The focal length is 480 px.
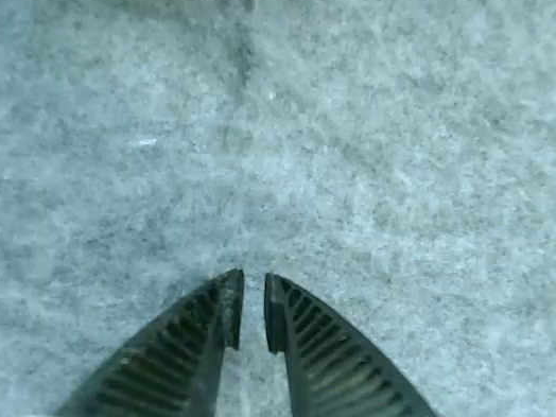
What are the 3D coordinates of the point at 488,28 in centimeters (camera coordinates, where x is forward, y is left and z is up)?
(14.5, -6.5, 5.6)

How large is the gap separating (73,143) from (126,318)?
5.0cm

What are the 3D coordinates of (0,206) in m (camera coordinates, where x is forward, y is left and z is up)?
(0.129, 0.073, 0.001)

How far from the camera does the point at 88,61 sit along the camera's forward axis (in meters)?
0.135

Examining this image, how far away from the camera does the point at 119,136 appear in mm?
133

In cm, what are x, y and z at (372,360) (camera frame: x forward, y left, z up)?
(9.3, -1.8, -2.9)

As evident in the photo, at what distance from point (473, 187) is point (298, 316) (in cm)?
7.0

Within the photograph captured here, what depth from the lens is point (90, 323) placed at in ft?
0.417

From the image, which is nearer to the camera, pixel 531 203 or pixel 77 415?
pixel 77 415

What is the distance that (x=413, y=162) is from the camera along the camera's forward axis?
13.9 cm

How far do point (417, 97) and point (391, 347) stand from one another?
0.073m

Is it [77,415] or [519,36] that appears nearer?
[77,415]

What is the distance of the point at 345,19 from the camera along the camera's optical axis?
0.467ft

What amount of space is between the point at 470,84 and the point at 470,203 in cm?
3.6

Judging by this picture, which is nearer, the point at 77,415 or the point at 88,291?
the point at 77,415

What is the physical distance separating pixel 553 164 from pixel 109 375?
0.133 metres

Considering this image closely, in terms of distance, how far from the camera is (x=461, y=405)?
134 millimetres

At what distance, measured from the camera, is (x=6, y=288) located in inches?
4.98

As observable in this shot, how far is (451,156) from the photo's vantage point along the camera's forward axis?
0.141 metres

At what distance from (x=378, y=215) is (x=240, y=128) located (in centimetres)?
4.7

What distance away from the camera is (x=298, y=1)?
0.142 metres
